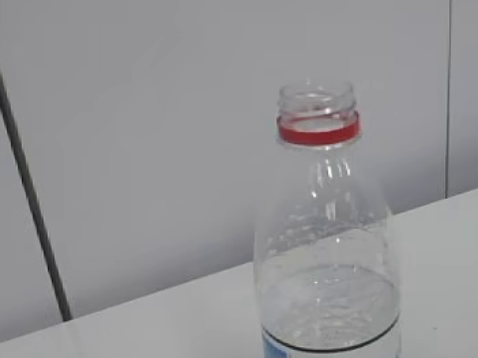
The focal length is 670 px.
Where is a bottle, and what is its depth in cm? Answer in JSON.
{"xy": [326, 263], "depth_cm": 25.0}
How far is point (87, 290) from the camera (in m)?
0.552
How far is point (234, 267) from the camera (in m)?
0.561
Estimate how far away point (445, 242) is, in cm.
56.8
